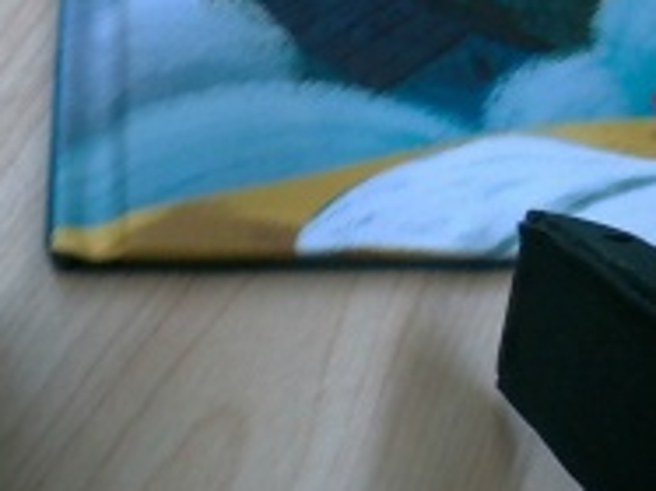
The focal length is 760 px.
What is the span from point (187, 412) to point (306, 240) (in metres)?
0.031

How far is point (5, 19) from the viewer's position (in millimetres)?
124

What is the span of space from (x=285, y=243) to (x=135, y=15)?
0.046m

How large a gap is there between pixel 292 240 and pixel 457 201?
2.6cm

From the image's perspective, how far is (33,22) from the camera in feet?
0.409

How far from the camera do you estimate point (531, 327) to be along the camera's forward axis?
9.6cm

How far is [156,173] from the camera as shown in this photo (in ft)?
0.368

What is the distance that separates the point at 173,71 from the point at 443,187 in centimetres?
4.5

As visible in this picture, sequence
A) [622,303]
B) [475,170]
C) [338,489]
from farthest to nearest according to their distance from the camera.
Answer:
[475,170] → [338,489] → [622,303]

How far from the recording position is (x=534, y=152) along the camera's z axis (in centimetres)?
12.7

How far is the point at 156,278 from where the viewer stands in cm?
10.9

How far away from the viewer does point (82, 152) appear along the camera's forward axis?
11.1cm

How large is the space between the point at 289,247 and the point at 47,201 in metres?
0.037

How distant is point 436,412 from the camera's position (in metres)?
0.111

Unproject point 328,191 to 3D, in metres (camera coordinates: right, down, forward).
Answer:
(-0.001, -0.008, 0.117)

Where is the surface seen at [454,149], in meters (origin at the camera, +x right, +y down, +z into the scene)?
(0.019, -0.015, 0.124)

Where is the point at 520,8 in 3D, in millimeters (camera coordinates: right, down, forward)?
(31, -39, 137)

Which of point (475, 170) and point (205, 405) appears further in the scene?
point (475, 170)

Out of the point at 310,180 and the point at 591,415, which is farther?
the point at 310,180

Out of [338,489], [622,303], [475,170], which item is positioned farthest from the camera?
[475,170]

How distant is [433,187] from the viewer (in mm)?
121

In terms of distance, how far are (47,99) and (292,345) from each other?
0.056 meters

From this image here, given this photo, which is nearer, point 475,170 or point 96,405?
point 96,405
